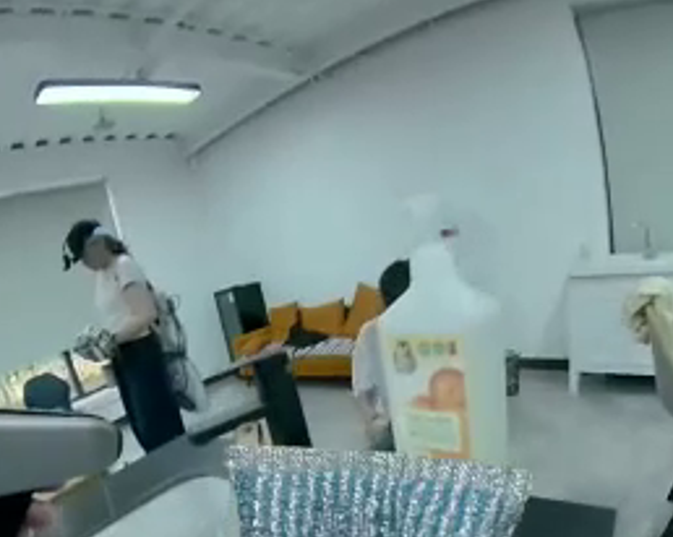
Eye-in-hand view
Tell me how far into the scene the point at (583, 118) sits, measured from the camera.
1. 2.40 metres
2. 1.13 metres
Answer: 1
Roughly how far is the point at (496, 324) from the point at (353, 126) in the actual scene?
1. 7.70 metres
2. 5.03 metres
3. 2.14 metres
4. 3.28 metres
Answer: 4
Say the depth of the point at (225, 186).
1. 1.95 metres
2. 4.28 metres
Answer: 2
